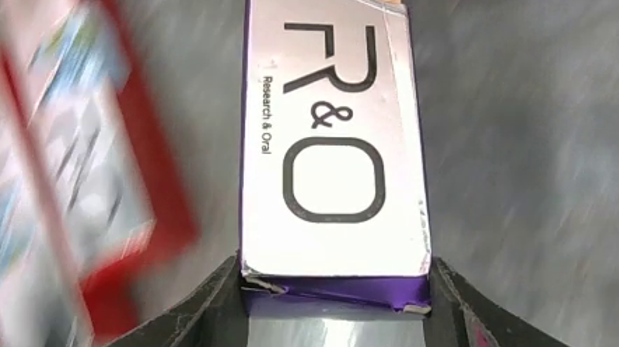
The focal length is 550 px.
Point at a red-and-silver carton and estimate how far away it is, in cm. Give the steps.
Position in the image: (87, 108)
Edges: (29, 129), (146, 89)
Apparent span = √((146 - 29)² + (129 - 89)²) = 124 px
Actual span ≈ 6.0 cm
Distance from the camera = focal length × actual span / apparent span = 550 × 6.0 / 124 = 26.6 cm
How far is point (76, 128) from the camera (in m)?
0.263
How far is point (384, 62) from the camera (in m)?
0.155
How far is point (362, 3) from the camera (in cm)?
16.4
